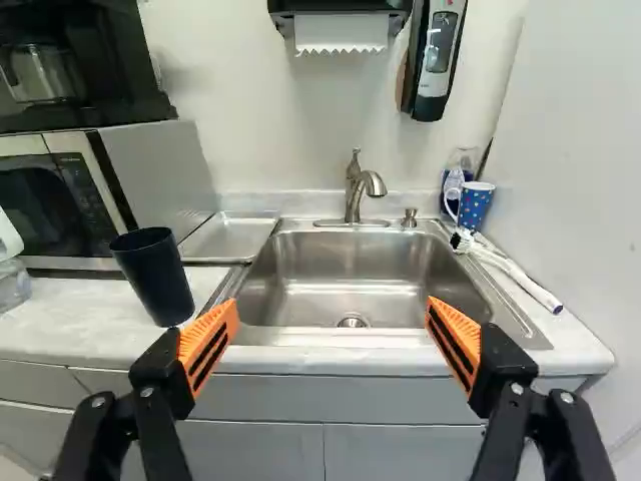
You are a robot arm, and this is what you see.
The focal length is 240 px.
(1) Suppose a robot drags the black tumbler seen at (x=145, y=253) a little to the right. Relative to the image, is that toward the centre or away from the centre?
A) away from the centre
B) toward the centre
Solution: B
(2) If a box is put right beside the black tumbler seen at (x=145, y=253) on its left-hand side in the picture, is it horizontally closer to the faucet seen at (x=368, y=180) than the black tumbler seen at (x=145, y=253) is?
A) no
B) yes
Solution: A
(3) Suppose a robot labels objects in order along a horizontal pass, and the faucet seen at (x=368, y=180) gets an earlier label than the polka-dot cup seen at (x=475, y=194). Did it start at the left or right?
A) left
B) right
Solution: A
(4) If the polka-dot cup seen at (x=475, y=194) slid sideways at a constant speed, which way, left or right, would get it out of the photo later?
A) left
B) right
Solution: A
